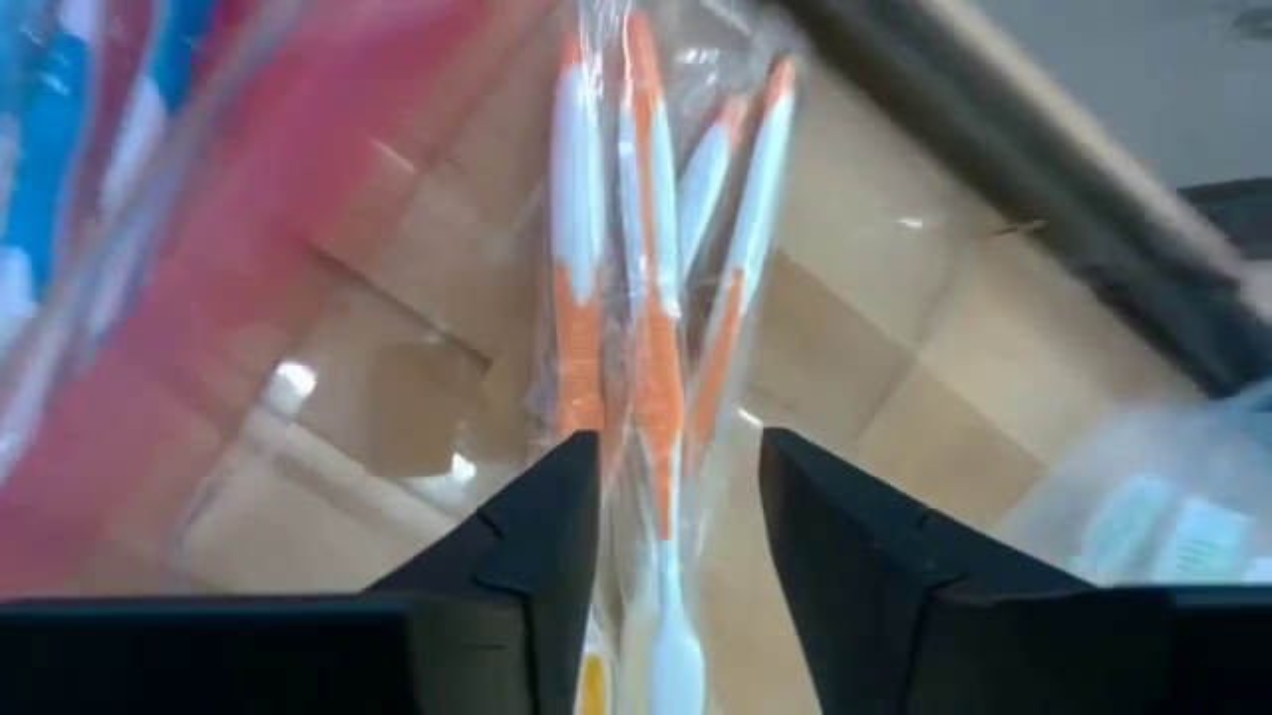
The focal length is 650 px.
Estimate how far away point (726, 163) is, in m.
0.171
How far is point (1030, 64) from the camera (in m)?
0.174
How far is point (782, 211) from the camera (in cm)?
18.3
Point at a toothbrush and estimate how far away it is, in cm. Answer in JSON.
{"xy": [646, 165], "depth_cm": 16.6}
